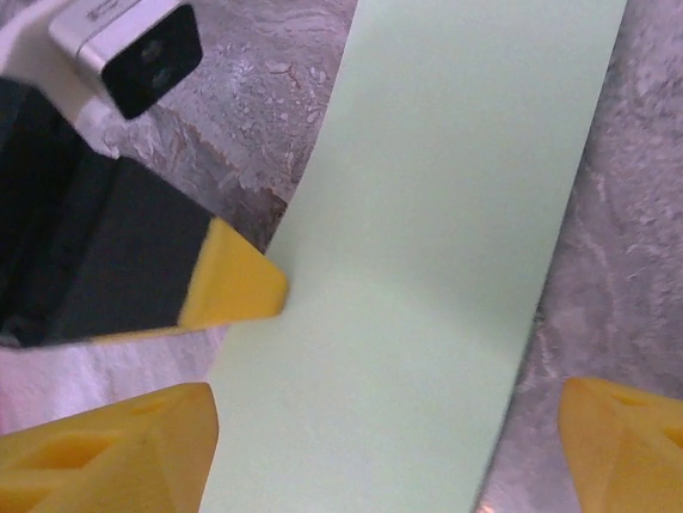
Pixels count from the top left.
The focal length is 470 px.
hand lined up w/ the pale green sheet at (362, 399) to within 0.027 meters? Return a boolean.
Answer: false
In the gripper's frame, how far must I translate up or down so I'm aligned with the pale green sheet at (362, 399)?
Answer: down 0.053 meters
